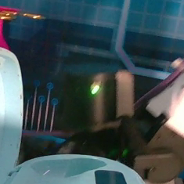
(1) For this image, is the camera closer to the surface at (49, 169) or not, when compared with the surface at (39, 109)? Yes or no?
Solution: yes
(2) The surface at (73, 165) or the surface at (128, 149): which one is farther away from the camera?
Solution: the surface at (128, 149)
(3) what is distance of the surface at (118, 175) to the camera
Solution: 8.4 cm
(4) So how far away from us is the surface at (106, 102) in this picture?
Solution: 31.0 cm
